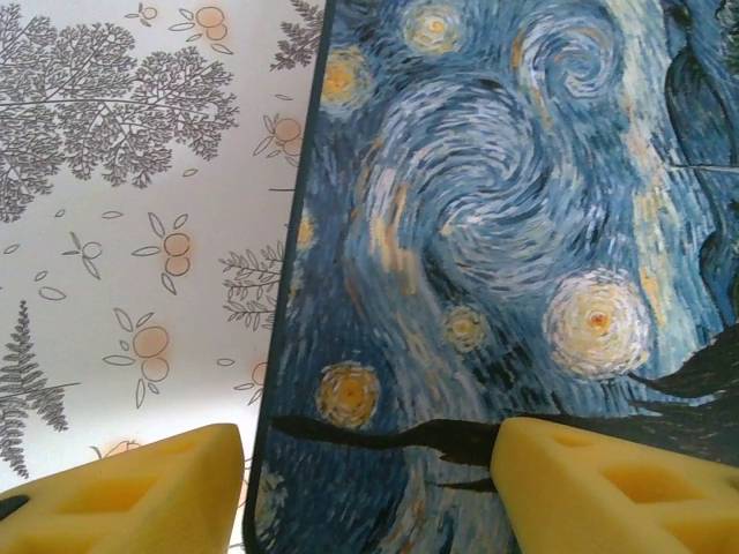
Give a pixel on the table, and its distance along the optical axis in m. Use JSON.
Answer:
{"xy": [127, 173], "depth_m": 0.173}

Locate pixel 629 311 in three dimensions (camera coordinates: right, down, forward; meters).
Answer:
(0.055, 0.007, 0.096)

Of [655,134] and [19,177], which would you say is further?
[19,177]

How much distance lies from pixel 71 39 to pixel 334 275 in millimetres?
173

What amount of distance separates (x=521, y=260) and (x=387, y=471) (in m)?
0.052

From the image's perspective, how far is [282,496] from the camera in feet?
0.286

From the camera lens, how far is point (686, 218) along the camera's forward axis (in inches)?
3.90

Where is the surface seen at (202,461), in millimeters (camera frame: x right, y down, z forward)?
(-28, 30, 74)

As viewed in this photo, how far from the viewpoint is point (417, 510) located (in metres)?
0.088

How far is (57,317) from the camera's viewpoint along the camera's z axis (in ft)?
0.538

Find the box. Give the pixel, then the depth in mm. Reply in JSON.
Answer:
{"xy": [485, 231], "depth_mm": 97}

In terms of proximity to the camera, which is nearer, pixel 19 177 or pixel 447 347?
pixel 447 347

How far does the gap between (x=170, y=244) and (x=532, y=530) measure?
0.150 m

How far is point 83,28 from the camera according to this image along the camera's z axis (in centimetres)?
18.2

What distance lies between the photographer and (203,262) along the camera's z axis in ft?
0.554

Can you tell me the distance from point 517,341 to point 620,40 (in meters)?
0.075

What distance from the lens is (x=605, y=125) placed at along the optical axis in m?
0.101

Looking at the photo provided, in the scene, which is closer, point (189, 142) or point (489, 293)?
point (489, 293)

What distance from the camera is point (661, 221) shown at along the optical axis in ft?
0.324
